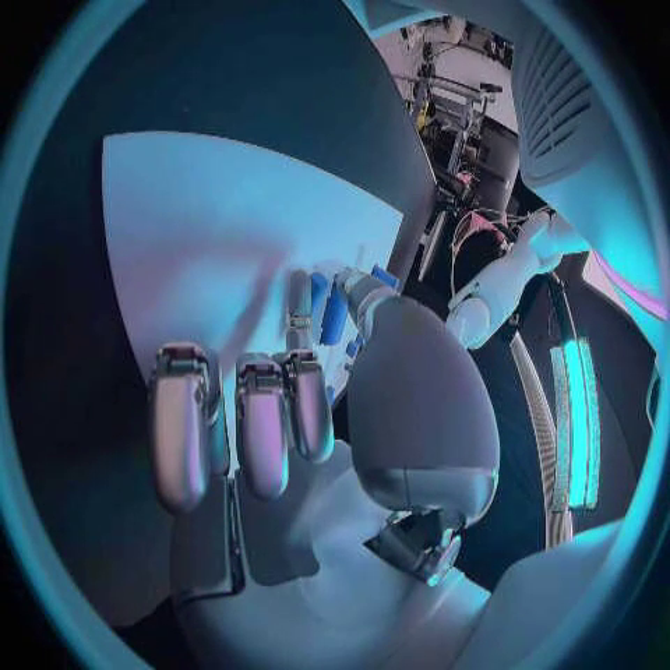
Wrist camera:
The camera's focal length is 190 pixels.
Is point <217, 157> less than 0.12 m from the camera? Yes
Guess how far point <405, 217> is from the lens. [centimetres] It's about 33.9 cm away.
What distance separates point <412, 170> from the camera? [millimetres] 272 mm.
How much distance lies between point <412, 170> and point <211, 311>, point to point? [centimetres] About 35.5 cm.
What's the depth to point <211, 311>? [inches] Roughly 3.8 in from the viewpoint.
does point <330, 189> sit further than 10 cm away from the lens Yes
